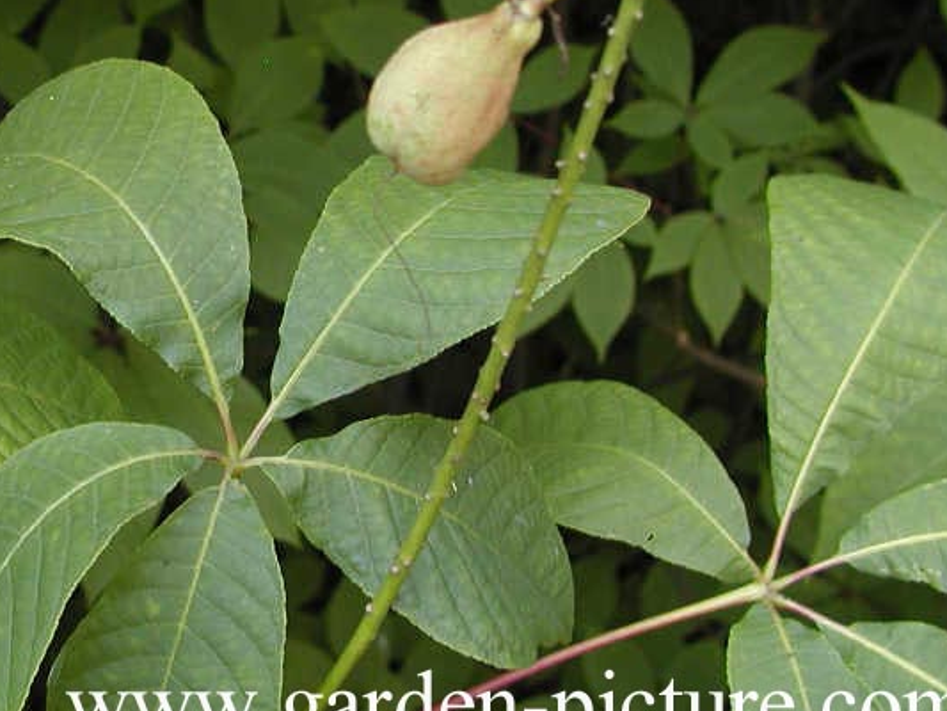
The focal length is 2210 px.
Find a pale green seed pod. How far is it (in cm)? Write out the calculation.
Pixel: (450, 91)
Edge pixels: (391, 159), (517, 9)
Size in pixels = √((517 - 391)² + (159 - 9)²) = 196 px
Actual size ≈ 4.9 cm
Distance from the camera = focal length × actual size / size in pixels = 2210 × 4.9 / 196 = 55.2 cm
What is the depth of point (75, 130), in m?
0.708
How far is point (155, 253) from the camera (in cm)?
68.6
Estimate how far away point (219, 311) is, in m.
0.690
